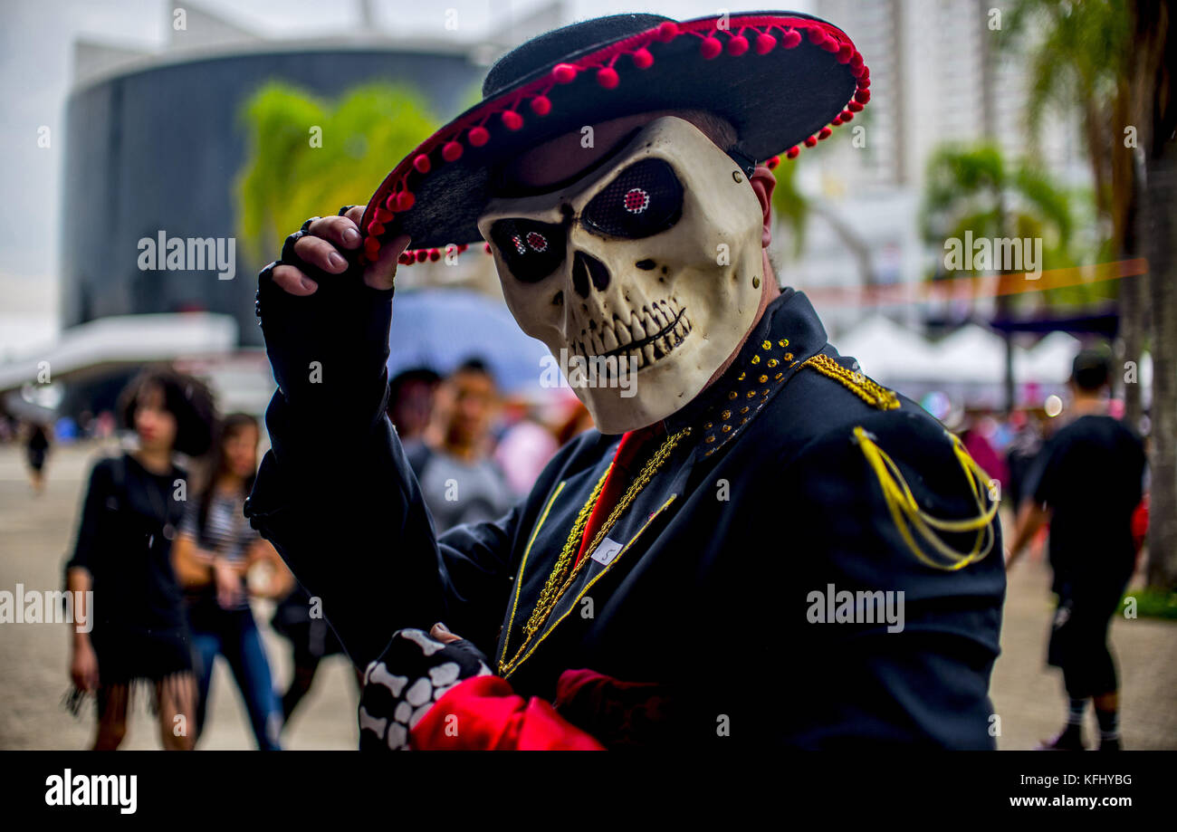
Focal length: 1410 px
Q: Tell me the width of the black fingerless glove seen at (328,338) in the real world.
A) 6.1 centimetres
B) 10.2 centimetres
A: B
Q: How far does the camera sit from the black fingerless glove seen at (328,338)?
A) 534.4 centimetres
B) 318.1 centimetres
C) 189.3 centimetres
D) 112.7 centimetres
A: D
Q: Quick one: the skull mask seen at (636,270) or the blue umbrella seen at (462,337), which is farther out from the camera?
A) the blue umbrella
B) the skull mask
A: A
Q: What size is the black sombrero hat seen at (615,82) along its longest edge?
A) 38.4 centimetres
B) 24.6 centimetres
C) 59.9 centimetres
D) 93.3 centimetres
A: A
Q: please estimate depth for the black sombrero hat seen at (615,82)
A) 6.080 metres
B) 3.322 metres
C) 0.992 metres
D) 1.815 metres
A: C
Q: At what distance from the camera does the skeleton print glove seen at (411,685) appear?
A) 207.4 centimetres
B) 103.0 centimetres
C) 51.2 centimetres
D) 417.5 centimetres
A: B
